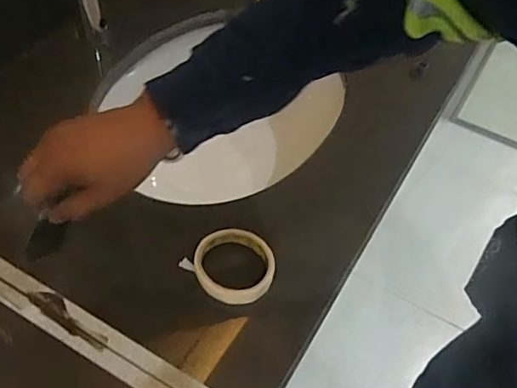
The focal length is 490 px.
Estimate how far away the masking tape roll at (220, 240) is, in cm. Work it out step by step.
Edges: (205, 237), (263, 295)
Physical size ≈ 9.4 cm
Size in pixels = √((263 − 205)² + (295 − 237)²) = 82 px
Distance from the camera = focal length × physical size / size in pixels = 490 × 9.4 / 82 = 56.2 cm
